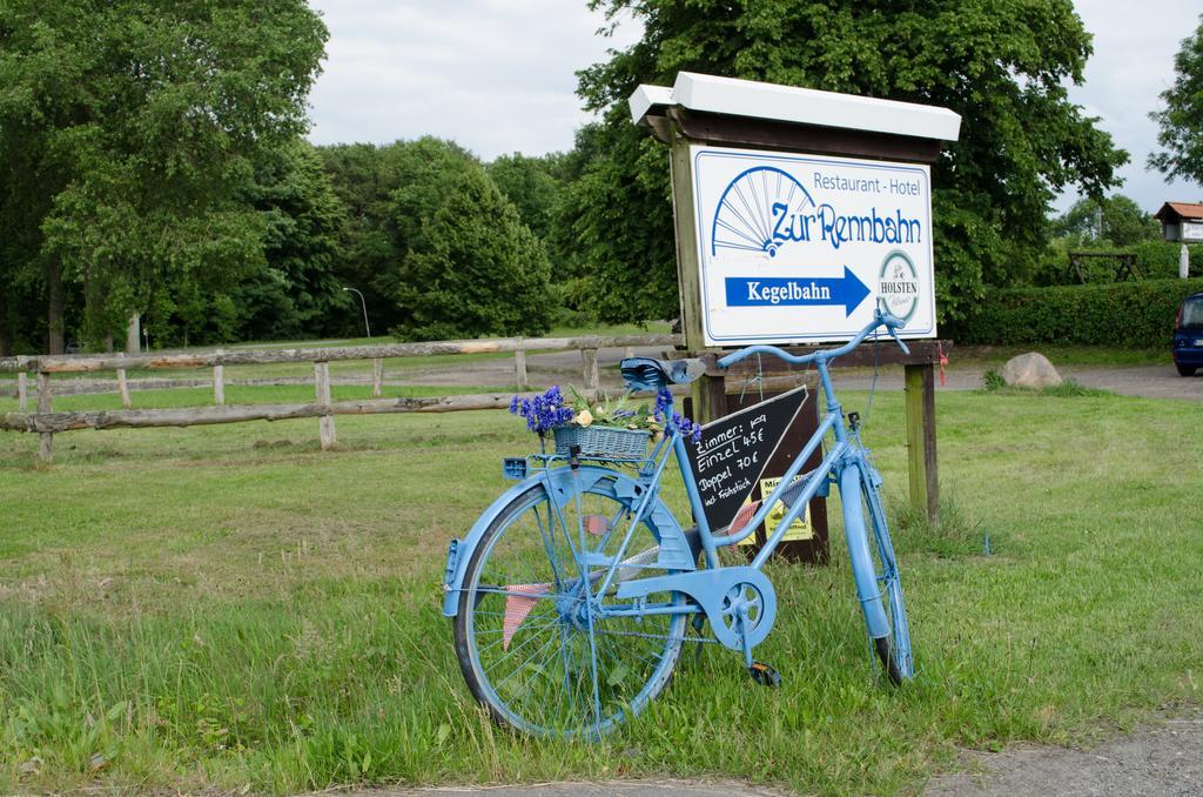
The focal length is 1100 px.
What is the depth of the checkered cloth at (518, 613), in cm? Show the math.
Edges: (549, 584), (503, 649)
Physical size ~ 26.8 cm
Size in pixels = sqrt((549 - 503)**2 + (649 - 584)**2) = 80 px
Depth = focal length * physical size / size in pixels = 1100 * 26.8 / 80 = 368.5 cm
